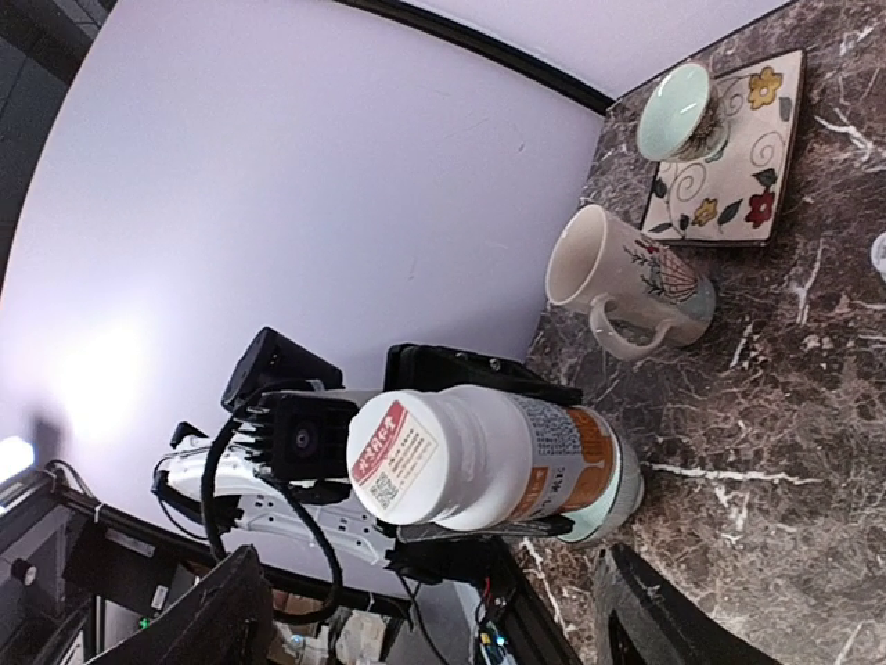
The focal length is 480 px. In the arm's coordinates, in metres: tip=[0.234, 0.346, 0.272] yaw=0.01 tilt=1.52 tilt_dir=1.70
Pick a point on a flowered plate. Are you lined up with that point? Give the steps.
Flowered plate: pixel (721, 197)
Where the gripper would land if lowered vertically: (871, 596)
Error right in the picture ≈ 0.112 m (as if seen from straight overhead; perspective puts the point's pixel left of the landing spot)
Error up in the picture ≈ 0.346 m
Picture right, in the arm's axes = (cos(yaw), sin(yaw)) = (cos(0.01), sin(0.01)) = (1.000, 0.010)
Picture up, in the arm's axes = (-sin(yaw), cos(yaw)) = (-0.010, 1.000)
Move = error right * picture right + error up * picture up = 0.112 * (1.000, 0.010) + 0.346 * (-0.010, 1.000) = (0.109, 0.347) m
Target = tip + move = (0.234, 0.346) + (0.109, 0.347) = (0.343, 0.693) m
Length of the move = sqrt(0.109^2 + 0.347^2) = 0.364 m
Lined up (within 0.02 m)? 0.364 >= 0.02, so no
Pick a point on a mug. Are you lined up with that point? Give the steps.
Mug: pixel (613, 273)
Where the gripper would land if lowered vertically: (871, 596)
Error right in the picture ≈ 0.011 m (as if seen from straight overhead; perspective puts the point's pixel left of the landing spot)
Error up in the picture ≈ 0.262 m
Picture right, in the arm's axes = (cos(yaw), sin(yaw)) = (cos(0.01), sin(0.01)) = (1.000, 0.010)
Picture up, in the arm's axes = (-sin(yaw), cos(yaw)) = (-0.010, 1.000)
Move = error right * picture right + error up * picture up = 0.011 * (1.000, 0.010) + 0.262 * (-0.010, 1.000) = (0.008, 0.262) m
Target = tip + move = (0.234, 0.346) + (0.008, 0.262) = (0.242, 0.608) m
Length of the move = sqrt(0.008^2 + 0.262^2) = 0.262 m
Lined up (within 0.02 m)? 0.262 >= 0.02, so no
